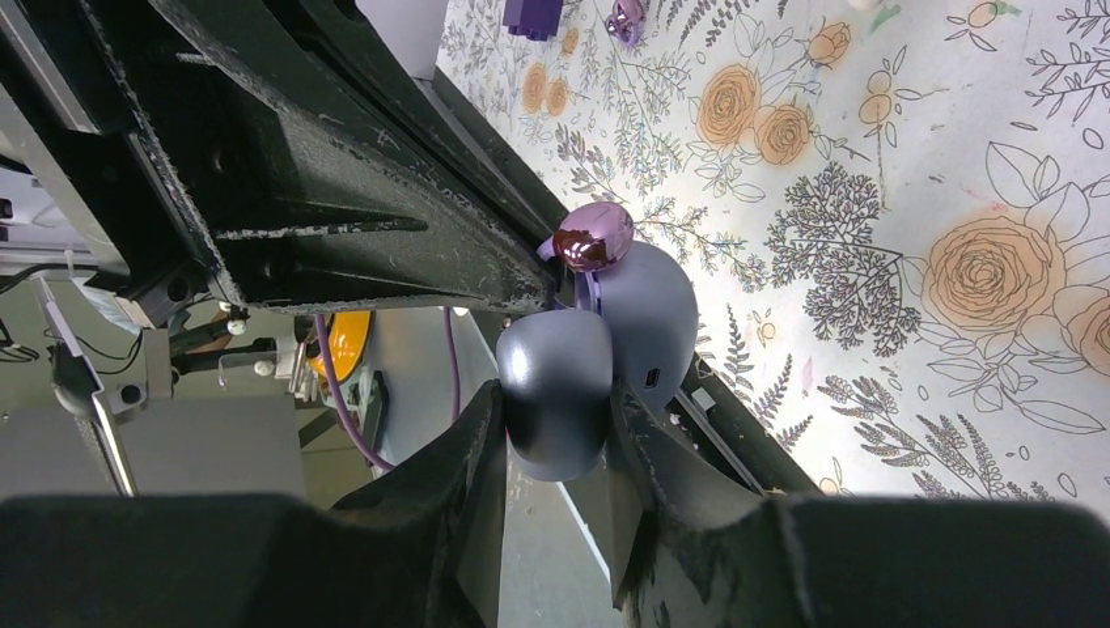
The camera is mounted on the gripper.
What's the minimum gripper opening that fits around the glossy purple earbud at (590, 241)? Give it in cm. Approx. 1.8 cm.
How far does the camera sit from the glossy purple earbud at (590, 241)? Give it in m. Approx. 0.124 m.
